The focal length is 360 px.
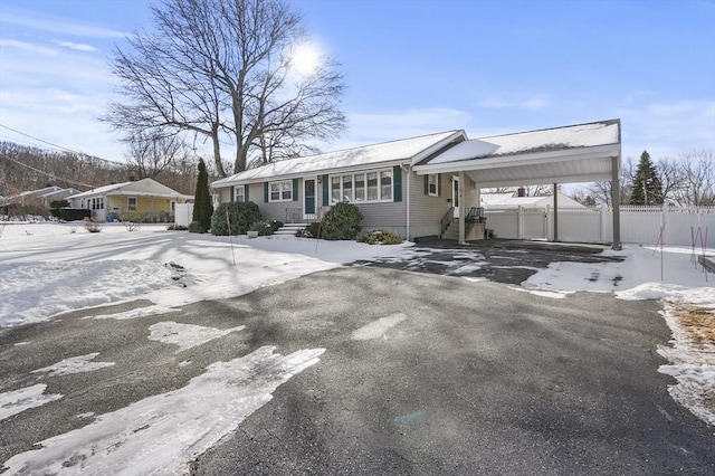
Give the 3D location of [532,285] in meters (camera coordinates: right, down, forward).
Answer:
(3.11, 0.85, 6.38)

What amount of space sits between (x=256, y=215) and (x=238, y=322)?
44.3ft

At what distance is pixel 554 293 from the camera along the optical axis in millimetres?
5789

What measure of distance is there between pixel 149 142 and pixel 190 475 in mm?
28306

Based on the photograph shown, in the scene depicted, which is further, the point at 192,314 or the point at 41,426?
the point at 192,314

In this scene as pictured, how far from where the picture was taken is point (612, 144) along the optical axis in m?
9.63

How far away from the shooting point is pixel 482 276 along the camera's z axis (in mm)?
7148

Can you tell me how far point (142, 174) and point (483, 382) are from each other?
58.6m

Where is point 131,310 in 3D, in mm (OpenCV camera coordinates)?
(-3132, 998, 4957)

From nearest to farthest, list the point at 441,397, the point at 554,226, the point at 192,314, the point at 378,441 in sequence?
the point at 378,441, the point at 441,397, the point at 192,314, the point at 554,226

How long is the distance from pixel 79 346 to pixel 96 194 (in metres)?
40.7

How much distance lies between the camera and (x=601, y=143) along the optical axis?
996 cm

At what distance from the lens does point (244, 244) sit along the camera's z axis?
12359 millimetres

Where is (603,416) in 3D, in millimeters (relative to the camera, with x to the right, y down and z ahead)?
(1612, 1166, 2344)

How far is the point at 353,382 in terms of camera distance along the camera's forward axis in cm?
283

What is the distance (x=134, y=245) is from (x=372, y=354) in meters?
10.9

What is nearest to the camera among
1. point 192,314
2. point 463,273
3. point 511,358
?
point 511,358

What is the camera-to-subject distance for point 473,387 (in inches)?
108

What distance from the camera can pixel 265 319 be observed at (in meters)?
4.54

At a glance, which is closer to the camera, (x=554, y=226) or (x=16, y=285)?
(x=16, y=285)

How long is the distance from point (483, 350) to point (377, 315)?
151 cm

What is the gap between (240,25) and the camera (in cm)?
2495

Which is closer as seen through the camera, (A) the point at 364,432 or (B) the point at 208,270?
(A) the point at 364,432
